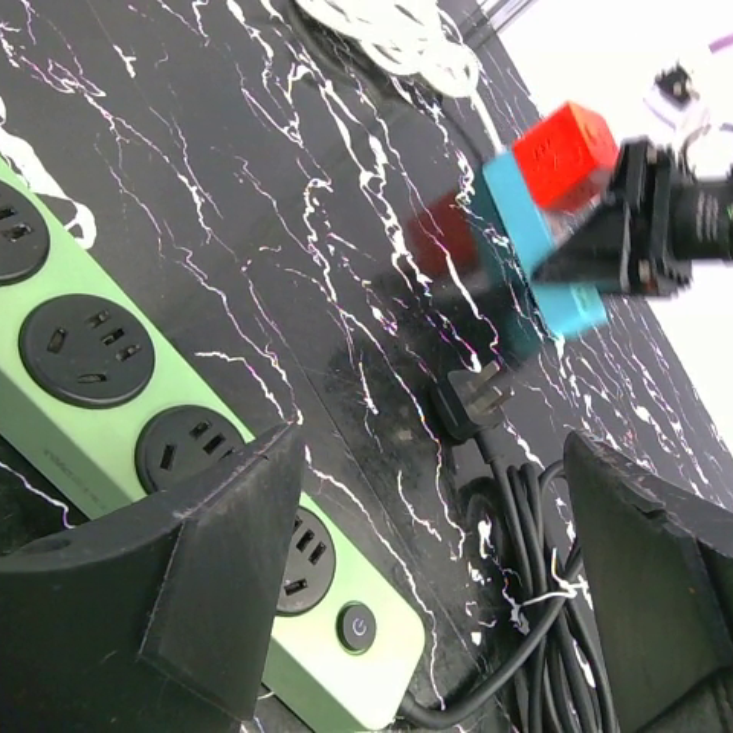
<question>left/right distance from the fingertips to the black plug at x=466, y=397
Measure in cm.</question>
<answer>1.3 right</answer>
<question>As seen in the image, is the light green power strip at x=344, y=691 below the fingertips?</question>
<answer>Yes</answer>
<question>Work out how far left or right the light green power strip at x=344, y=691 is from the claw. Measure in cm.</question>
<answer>3.0 left</answer>
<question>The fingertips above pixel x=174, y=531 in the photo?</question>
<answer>Yes</answer>
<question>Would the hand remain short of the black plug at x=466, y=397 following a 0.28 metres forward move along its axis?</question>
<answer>No</answer>
